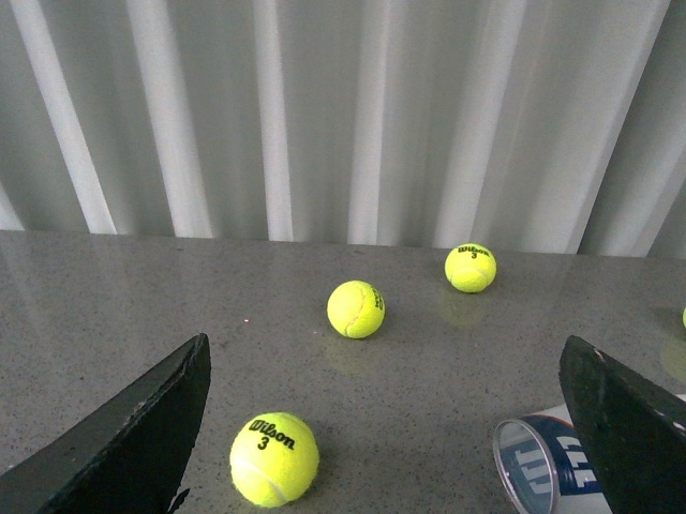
Input: Check whether the yellow ball seen at (274,454) lies right of the TCP.
Output: No.
Input: how far up or down should you move the gripper, in its own frame, to line up on the yellow ball seen at (274,454)? A rough figure will do.
Output: Estimate: 208 millimetres down.
